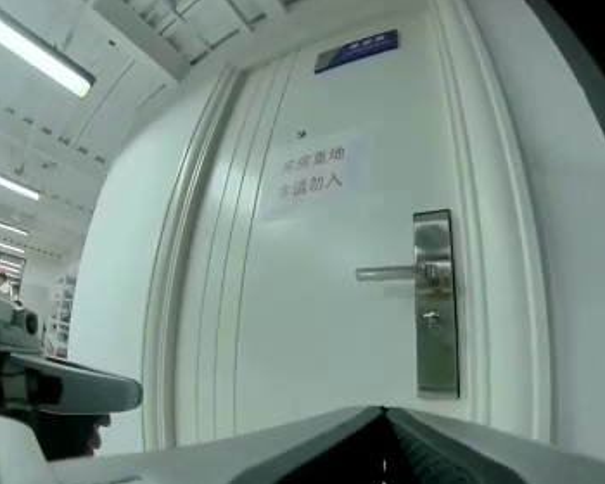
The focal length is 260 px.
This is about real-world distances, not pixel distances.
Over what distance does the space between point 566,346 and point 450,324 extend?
0.592 ft

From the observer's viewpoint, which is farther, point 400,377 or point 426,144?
point 426,144

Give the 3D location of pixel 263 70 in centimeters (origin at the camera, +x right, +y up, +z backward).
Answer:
(-19.9, 72.8, -106.4)

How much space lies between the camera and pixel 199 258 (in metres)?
0.827

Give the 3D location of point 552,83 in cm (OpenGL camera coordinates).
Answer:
(48.3, 36.1, -34.2)

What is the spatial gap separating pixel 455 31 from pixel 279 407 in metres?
1.025

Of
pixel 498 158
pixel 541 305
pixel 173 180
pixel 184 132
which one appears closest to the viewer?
pixel 541 305

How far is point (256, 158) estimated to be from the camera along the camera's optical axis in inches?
32.35

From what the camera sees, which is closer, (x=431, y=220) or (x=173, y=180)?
(x=431, y=220)

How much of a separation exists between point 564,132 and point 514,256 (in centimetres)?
28.3

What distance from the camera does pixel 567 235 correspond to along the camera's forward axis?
0.260m

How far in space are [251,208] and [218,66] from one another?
1.080 metres

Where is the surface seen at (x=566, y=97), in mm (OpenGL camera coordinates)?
(492, 319, -317)

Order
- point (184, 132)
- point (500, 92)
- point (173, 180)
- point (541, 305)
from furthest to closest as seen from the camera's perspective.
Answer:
point (184, 132), point (173, 180), point (500, 92), point (541, 305)

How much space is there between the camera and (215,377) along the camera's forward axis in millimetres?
644

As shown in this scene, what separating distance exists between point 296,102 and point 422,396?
870mm

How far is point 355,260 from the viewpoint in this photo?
50.4cm

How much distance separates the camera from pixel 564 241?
0.857ft

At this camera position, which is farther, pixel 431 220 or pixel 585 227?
pixel 431 220

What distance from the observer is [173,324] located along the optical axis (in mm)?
791

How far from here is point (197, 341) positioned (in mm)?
721

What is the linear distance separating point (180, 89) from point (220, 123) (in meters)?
0.873

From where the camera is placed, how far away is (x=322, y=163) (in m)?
0.648
